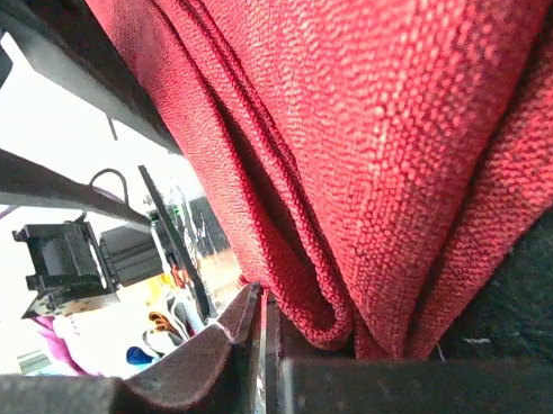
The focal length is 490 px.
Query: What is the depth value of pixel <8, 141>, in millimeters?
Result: Close to 681 millimeters.
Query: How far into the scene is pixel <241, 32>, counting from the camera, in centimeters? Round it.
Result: Looks like 10 centimeters.
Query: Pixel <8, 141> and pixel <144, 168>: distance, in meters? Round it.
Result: Somewhere around 0.28 meters.
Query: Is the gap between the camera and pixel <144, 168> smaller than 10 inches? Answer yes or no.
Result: No
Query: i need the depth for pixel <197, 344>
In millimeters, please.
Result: About 94 millimeters from the camera.
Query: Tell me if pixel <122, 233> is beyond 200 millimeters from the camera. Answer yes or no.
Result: Yes
